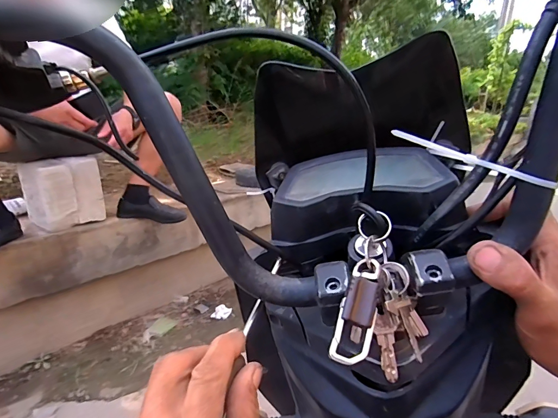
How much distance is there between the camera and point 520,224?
0.23 m

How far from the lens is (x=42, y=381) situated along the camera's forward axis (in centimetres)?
125.4

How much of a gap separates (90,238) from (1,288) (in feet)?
0.98

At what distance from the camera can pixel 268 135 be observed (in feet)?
1.09

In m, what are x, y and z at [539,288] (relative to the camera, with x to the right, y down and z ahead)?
(0.165, 0.050, 0.217)

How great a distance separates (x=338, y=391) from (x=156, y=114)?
0.25 metres

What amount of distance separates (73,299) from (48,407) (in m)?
0.47

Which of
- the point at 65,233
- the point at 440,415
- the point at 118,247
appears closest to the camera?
the point at 440,415

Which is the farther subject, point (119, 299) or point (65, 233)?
point (119, 299)

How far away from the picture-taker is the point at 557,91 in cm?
20.6

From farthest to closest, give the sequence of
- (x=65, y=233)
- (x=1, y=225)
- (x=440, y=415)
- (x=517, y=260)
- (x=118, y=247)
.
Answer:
1. (x=118, y=247)
2. (x=65, y=233)
3. (x=1, y=225)
4. (x=440, y=415)
5. (x=517, y=260)

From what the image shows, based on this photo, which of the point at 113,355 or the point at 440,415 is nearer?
the point at 440,415

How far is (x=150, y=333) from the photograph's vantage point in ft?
4.98

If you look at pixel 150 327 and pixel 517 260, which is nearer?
pixel 517 260

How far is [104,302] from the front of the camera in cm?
157.5

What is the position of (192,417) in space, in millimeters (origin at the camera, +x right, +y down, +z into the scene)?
(-45, 107, 182)

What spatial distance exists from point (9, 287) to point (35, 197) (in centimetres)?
30.9

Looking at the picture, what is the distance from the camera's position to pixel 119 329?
1.54 m

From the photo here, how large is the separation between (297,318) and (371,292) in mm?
86

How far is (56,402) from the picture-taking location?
1127 millimetres

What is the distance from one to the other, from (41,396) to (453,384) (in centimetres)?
138.3

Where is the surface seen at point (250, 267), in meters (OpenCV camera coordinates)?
(-0.020, 0.043, 0.257)

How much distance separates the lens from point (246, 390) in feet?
0.73
